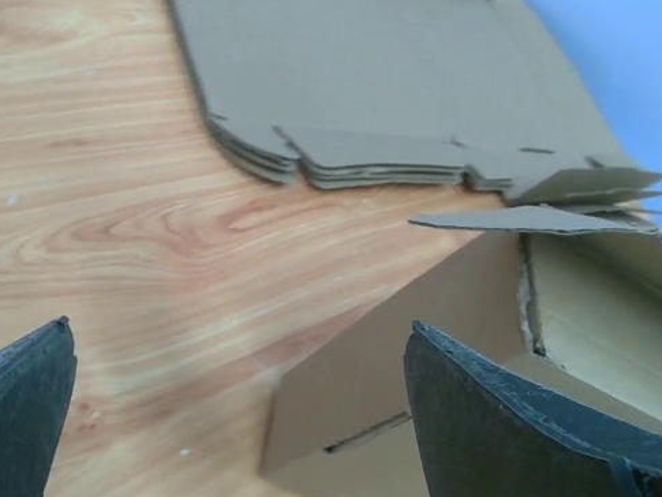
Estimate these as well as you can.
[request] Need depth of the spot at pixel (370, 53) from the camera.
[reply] About 23.3 inches.
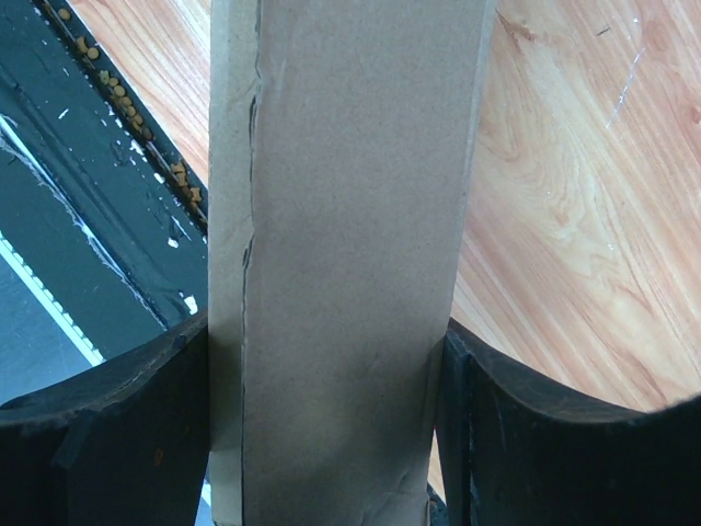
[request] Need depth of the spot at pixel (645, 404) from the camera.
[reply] About 12.3 inches.
